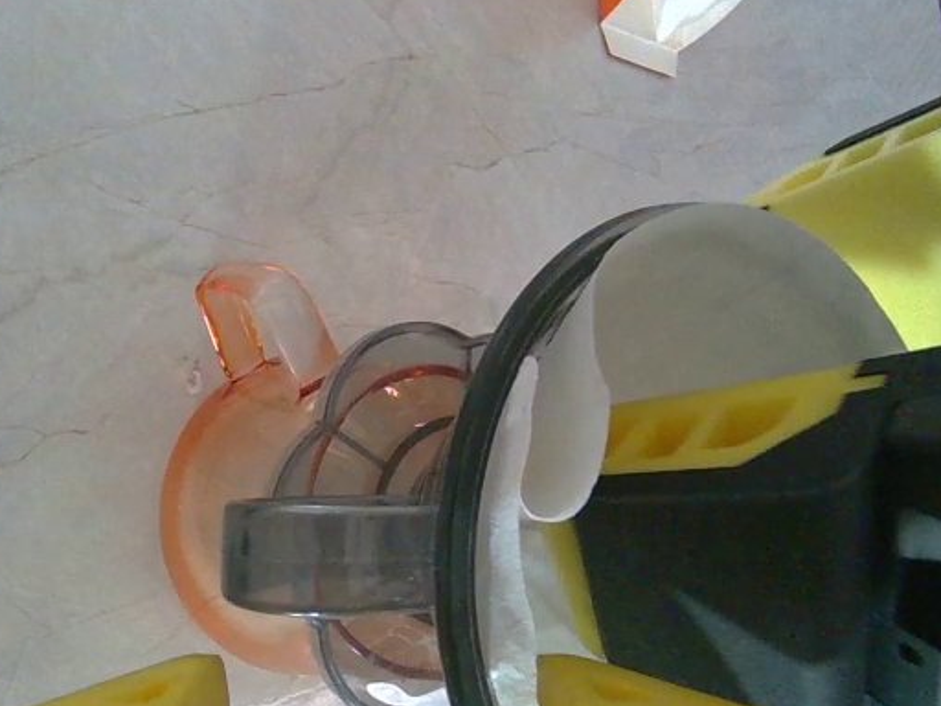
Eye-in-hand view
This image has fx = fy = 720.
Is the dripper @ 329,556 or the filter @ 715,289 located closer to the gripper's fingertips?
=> The dripper.
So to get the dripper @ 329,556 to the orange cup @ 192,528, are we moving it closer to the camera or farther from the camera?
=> Farther.
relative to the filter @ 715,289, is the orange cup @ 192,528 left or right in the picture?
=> Left.
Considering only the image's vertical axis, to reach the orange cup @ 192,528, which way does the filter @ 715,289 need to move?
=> Down.
